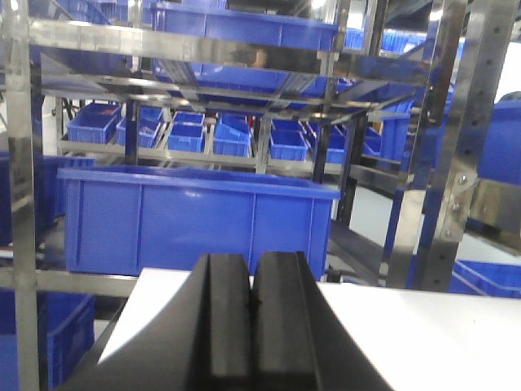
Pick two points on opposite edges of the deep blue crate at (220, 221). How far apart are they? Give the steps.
True size ≈ 43.6 cm
Edges: (67, 219), (329, 224)
Size in the image = √((329 − 67)² + (224 − 219)²) = 262 px
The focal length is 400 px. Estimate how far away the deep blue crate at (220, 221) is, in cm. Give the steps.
Depth = focal length × true size / size in the image = 400 × 43.6 / 262 = 66.6 cm
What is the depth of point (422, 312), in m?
0.566
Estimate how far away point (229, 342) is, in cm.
8.2
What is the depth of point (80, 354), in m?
1.003
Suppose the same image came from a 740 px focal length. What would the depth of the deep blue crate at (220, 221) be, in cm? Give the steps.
Depth = focal length × true size / size in the image = 740 × 43.6 / 262 = 123.1 cm
